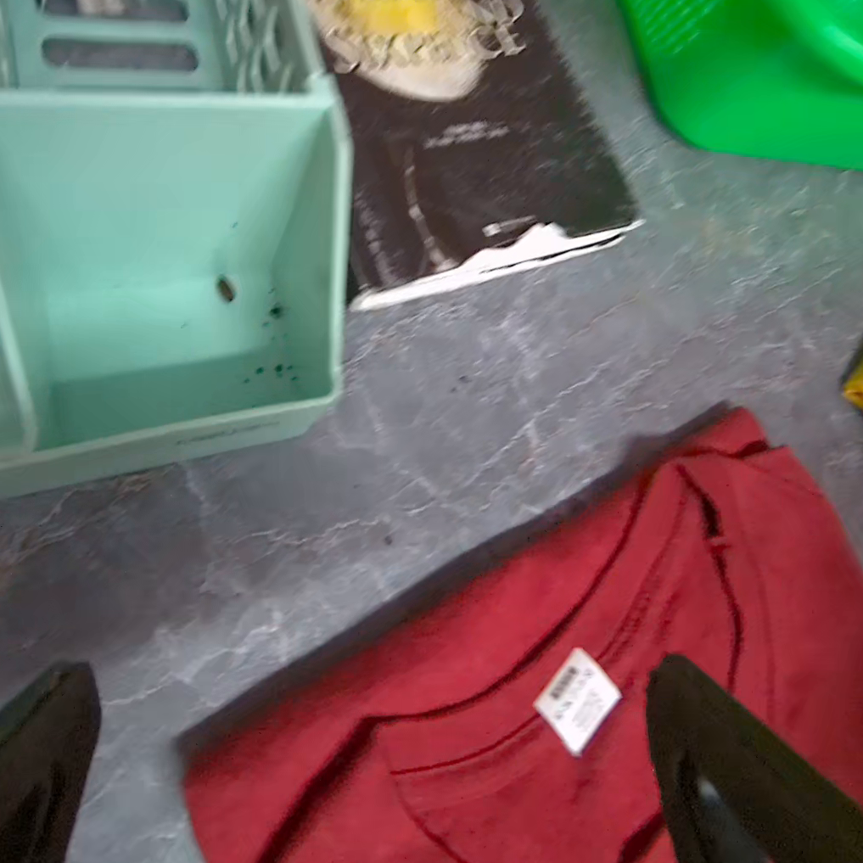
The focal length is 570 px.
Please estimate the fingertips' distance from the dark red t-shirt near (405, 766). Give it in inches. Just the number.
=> 4.2
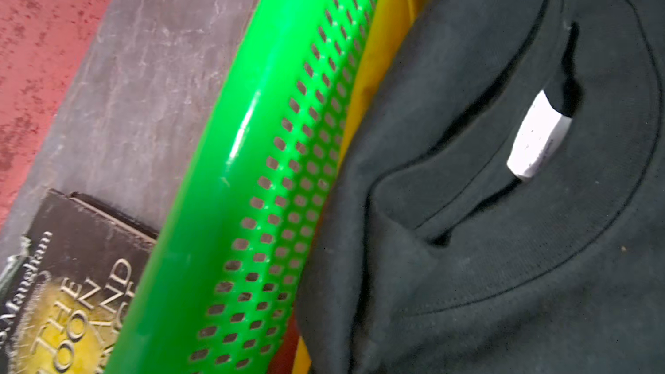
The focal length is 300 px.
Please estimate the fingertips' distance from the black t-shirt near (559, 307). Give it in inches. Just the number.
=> 3.0
